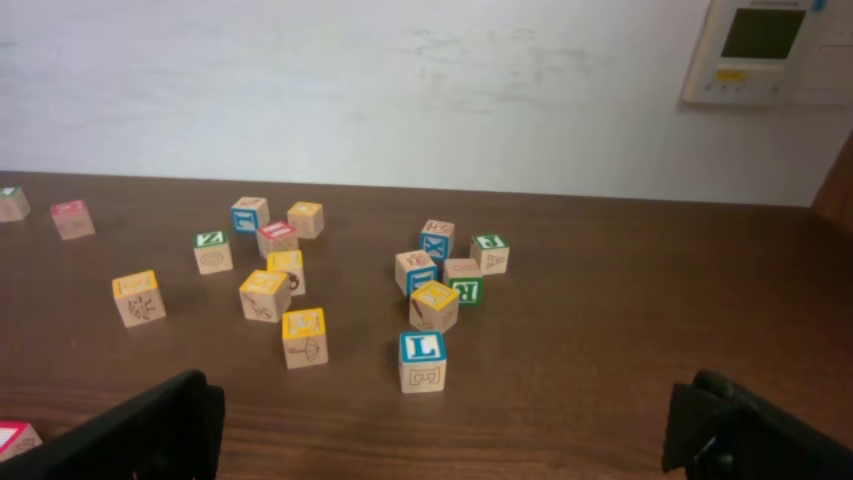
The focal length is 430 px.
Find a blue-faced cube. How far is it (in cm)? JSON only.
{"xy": [416, 271], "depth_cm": 40.0}
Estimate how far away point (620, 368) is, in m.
0.339
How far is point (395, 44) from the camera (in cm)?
55.2
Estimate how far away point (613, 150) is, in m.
0.610
